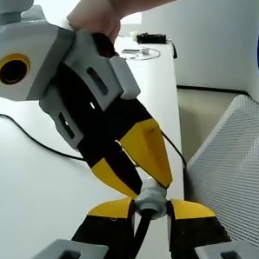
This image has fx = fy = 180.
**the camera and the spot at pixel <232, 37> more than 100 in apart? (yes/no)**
no

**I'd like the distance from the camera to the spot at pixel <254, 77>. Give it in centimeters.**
193.1 cm

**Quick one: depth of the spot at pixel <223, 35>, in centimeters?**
183.2 cm

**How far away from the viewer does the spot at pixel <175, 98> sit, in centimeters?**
55.1 cm

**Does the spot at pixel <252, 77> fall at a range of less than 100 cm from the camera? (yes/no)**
no

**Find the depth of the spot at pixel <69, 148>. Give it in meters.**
0.376 m

